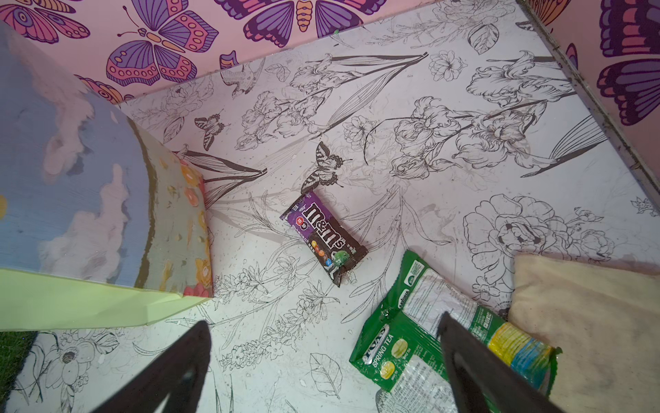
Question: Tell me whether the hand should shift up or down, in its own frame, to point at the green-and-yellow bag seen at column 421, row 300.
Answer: Down

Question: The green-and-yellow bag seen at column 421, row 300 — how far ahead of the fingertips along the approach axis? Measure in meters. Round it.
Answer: 0.12 meters

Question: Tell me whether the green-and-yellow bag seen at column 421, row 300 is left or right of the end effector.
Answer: Right

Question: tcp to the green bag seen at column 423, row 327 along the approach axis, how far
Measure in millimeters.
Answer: 95 millimeters

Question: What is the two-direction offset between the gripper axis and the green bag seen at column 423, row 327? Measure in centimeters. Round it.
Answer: 10 centimeters to the right / 12 centimeters down

